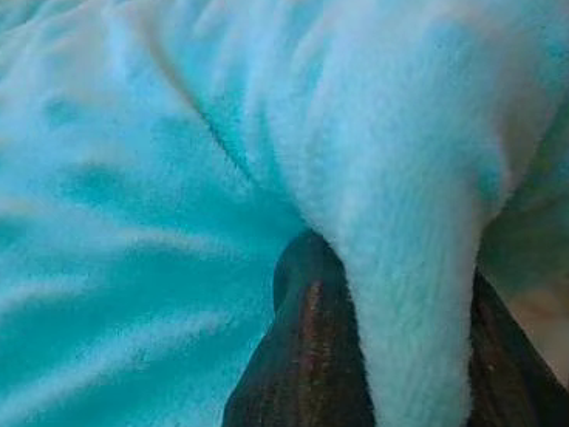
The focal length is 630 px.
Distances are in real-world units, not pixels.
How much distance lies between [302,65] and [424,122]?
0.029 m

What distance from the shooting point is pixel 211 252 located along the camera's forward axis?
0.102 metres

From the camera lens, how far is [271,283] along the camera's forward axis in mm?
99

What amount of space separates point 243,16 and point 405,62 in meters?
0.048

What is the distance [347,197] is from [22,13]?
12.5 cm

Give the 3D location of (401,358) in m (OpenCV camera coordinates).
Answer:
(0.012, 0.014, 0.062)

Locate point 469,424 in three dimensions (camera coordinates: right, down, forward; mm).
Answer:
(18, 20, 60)

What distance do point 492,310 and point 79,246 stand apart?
2.59 inches

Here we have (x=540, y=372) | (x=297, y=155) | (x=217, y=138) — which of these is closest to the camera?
(x=540, y=372)

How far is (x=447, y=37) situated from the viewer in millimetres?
76

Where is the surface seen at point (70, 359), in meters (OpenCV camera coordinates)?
(-0.032, 0.022, 0.097)

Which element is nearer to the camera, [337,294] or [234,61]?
[337,294]

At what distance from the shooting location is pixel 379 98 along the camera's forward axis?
7.4 cm

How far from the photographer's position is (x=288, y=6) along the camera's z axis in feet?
0.341

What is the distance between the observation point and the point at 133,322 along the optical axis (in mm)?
99

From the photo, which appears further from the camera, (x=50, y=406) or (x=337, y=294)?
(x=50, y=406)

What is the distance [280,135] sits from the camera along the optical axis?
0.091 meters

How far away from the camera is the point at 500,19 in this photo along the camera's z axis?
81 mm

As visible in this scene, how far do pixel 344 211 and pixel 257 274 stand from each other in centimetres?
3.2

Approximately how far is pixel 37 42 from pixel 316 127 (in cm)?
7.6

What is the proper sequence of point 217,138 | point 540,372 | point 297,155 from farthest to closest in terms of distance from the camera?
point 217,138, point 297,155, point 540,372

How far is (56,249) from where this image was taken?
0.103 meters

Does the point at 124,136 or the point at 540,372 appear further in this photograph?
the point at 124,136
